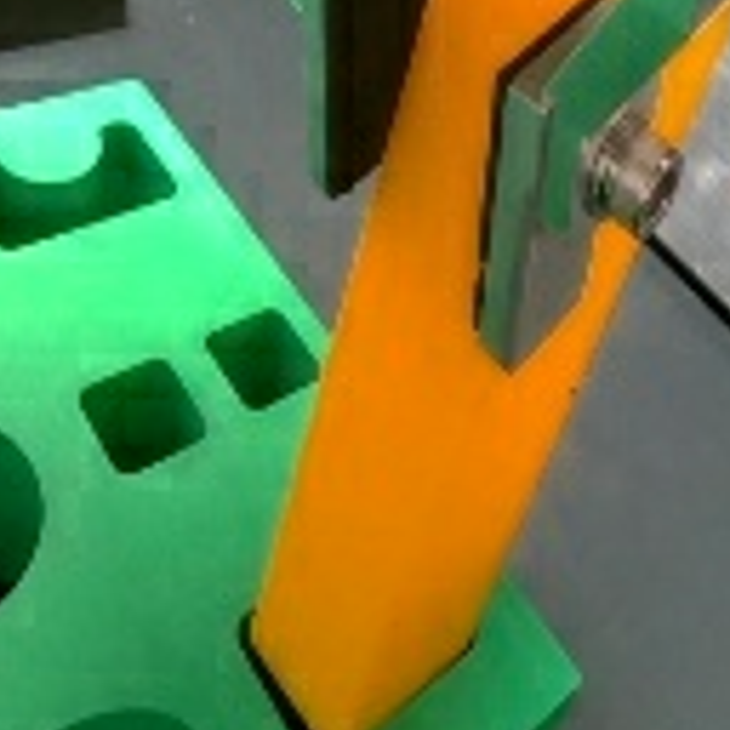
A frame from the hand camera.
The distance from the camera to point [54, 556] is 21 cm.
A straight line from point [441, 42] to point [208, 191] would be 18 cm long.
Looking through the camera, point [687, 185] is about 43 cm away.
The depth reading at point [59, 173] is 30 cm.
